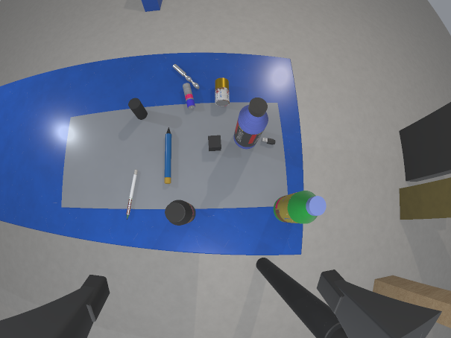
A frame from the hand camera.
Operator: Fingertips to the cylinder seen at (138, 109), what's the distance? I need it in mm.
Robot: 446 millimetres.
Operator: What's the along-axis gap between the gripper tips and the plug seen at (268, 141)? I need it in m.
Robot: 0.401 metres.
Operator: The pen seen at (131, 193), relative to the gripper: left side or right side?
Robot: Left.
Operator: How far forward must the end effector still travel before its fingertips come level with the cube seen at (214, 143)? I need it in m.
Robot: 0.391 metres.
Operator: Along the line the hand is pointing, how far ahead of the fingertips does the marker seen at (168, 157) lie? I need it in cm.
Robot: 40.0 centimetres.
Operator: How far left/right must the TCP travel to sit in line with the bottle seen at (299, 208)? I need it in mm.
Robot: 156 millimetres right.
